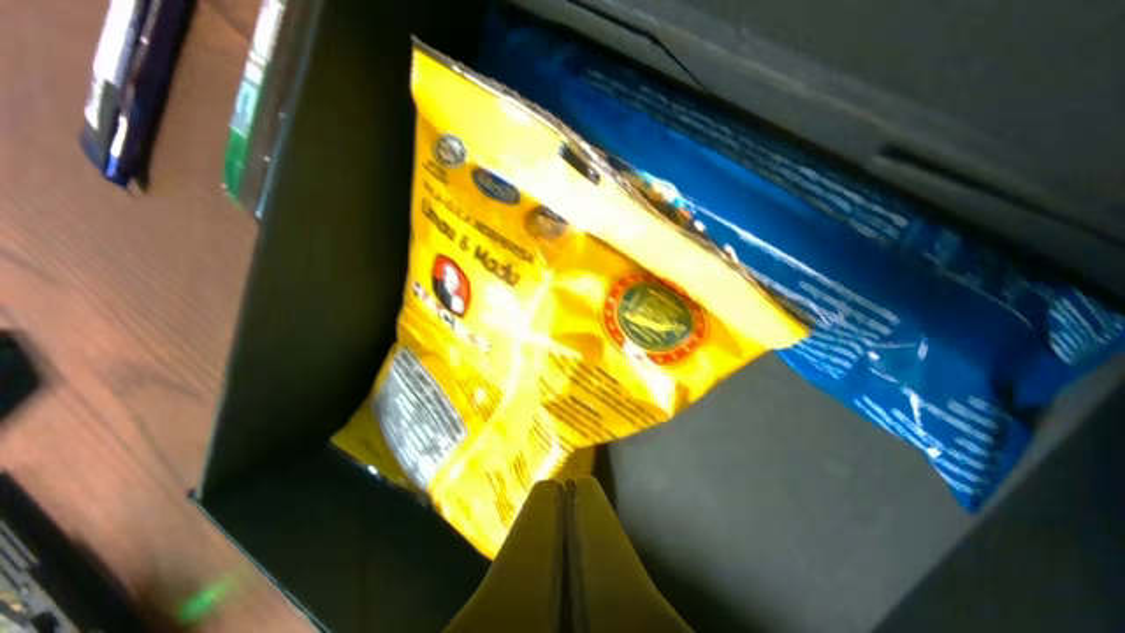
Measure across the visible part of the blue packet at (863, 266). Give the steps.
Physical span: about 13.9 cm
Edge pixels: (588, 45), (1042, 410)
Span in the image = sqrt((1042 - 588)^2 + (410 - 45)^2) = 583 px
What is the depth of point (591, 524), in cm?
7.4
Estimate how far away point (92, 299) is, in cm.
34.5
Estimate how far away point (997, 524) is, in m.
0.15
